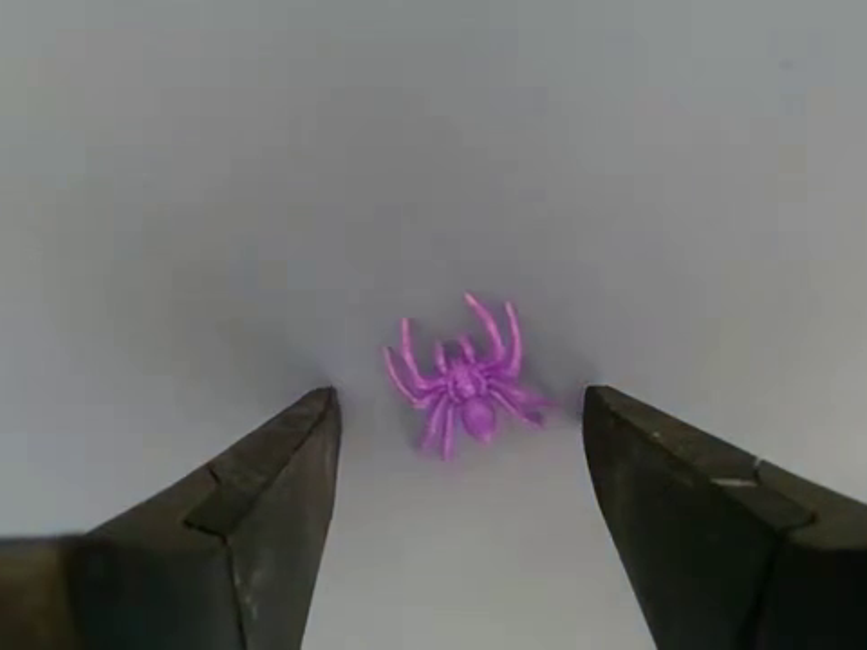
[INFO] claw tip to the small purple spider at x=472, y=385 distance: 1 cm.
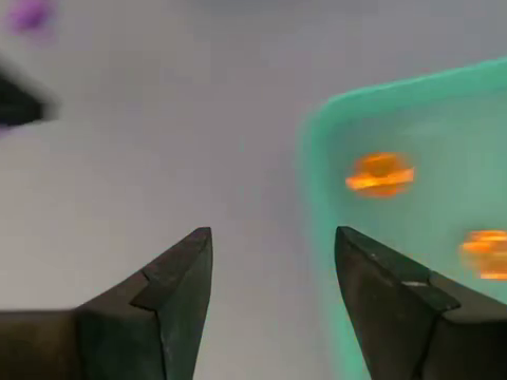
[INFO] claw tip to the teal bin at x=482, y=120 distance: 12 cm.
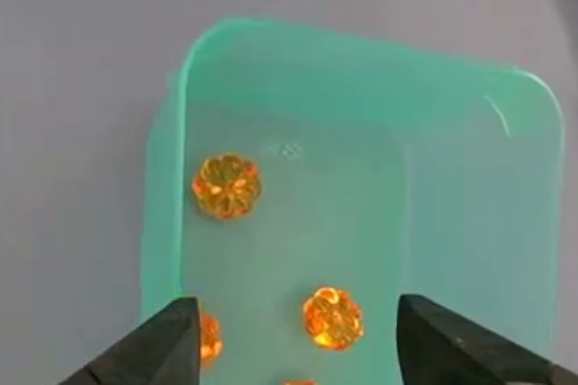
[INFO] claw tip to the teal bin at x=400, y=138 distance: 14 cm.
